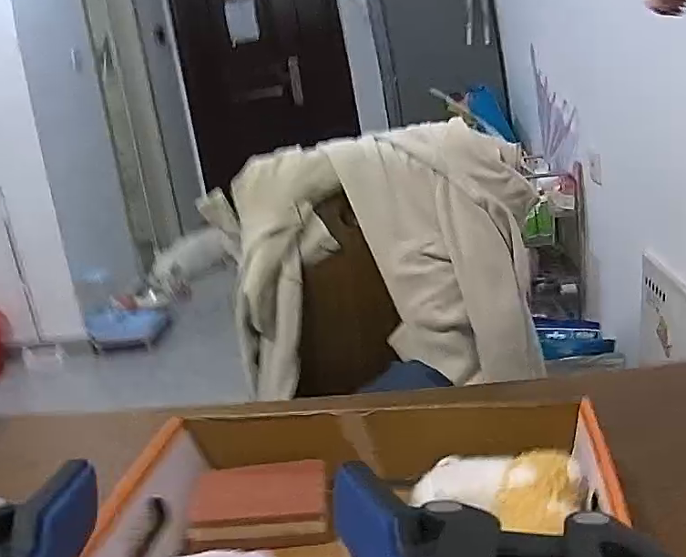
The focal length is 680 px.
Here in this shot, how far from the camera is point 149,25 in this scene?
4.22 metres

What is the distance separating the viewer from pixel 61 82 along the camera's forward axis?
9.584 ft

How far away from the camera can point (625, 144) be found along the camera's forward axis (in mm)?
1545

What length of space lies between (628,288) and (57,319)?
7.905 ft

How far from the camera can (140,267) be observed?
3716 mm

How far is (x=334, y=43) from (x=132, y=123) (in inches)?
61.43

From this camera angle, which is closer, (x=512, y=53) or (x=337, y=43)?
(x=512, y=53)

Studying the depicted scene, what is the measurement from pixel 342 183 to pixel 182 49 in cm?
397.8

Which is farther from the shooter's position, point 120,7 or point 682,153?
point 120,7

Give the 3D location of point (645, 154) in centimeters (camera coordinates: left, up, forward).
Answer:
(-70.1, 28.5, 142.5)

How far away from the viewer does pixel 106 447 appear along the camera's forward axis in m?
0.65

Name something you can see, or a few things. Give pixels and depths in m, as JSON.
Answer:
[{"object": "white-and-yellow plush toy", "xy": [508, 478], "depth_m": 0.441}]

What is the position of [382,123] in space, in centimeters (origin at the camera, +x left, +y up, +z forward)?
(-29.5, 109.0, 470.1)

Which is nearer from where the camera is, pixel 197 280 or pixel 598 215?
pixel 598 215

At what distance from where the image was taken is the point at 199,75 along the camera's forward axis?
4.72 meters

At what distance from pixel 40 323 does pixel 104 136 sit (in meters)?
1.09

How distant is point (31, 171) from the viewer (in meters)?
2.69

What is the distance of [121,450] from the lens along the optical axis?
0.64m
